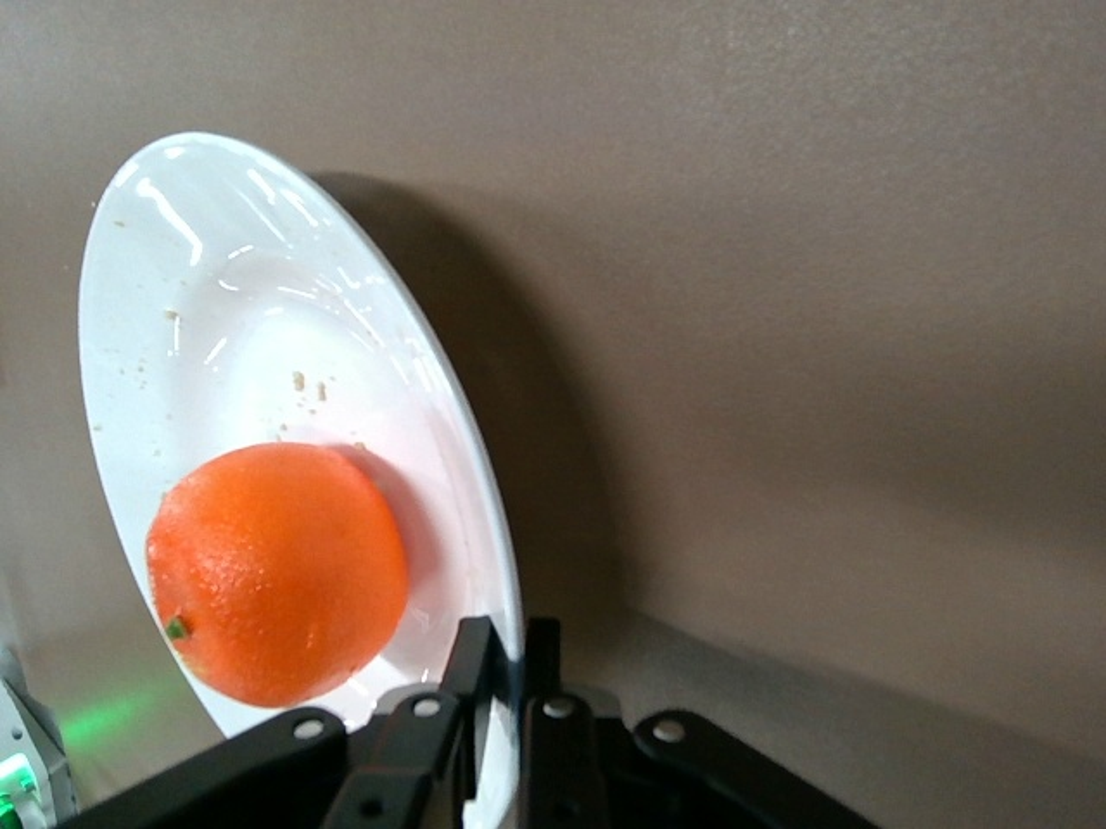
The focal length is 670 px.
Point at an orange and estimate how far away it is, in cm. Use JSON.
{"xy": [273, 548], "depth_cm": 16.7}
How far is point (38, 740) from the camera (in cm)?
58.9
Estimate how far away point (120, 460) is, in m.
0.251
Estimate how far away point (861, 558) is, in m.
0.127
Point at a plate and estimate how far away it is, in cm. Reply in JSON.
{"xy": [247, 318], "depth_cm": 21.3}
